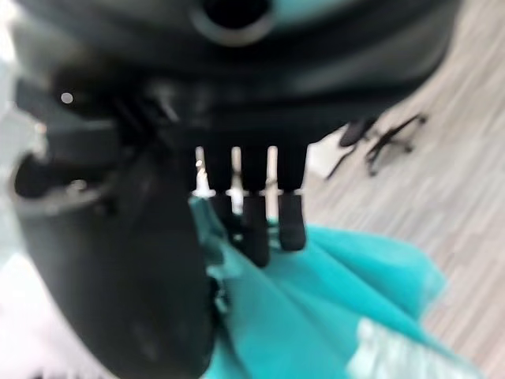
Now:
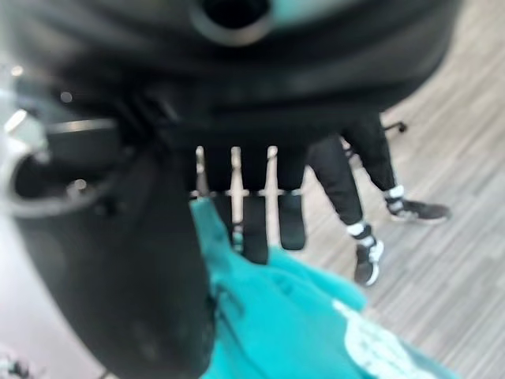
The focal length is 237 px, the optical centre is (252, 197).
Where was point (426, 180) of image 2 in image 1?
[456, 164]
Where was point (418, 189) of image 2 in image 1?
[450, 176]
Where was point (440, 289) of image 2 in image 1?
[488, 262]
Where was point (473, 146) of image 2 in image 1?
[494, 123]
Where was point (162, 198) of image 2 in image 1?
on the gripper
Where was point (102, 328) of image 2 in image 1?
on the gripper
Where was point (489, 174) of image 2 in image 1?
out of view
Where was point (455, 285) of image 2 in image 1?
[501, 255]
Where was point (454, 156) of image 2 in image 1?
[478, 137]
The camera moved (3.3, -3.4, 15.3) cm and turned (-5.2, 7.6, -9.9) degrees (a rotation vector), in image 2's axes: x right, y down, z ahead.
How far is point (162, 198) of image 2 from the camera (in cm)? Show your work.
Same point in image 1: it moves with the camera, so can't triangulate
Depth by eye ≈ 7.0 cm
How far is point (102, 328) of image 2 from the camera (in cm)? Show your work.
Same point in image 1: it moves with the camera, so can't triangulate
Depth by eye ≈ 7.4 cm
